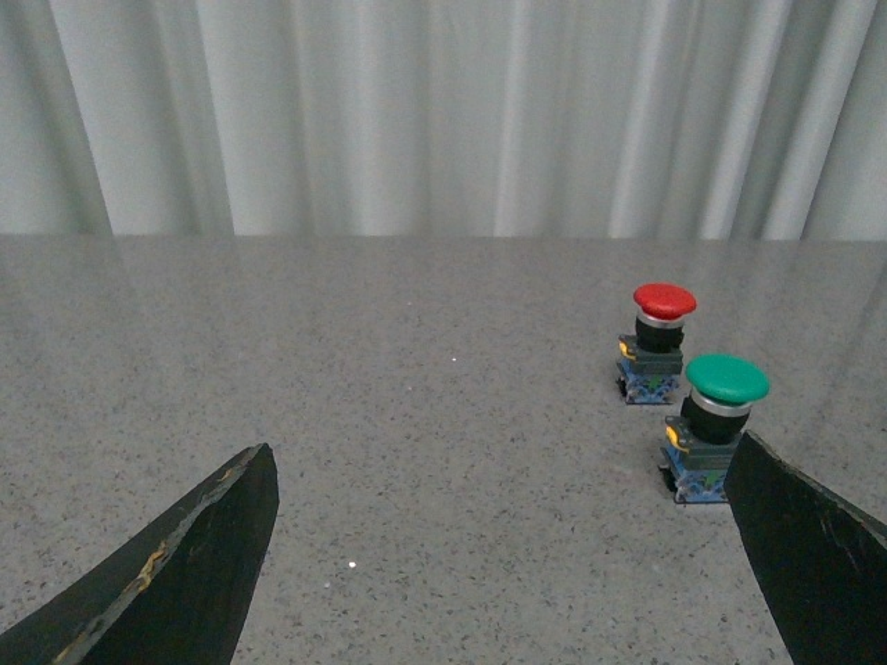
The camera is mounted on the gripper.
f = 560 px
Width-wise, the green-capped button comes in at 4 cm.
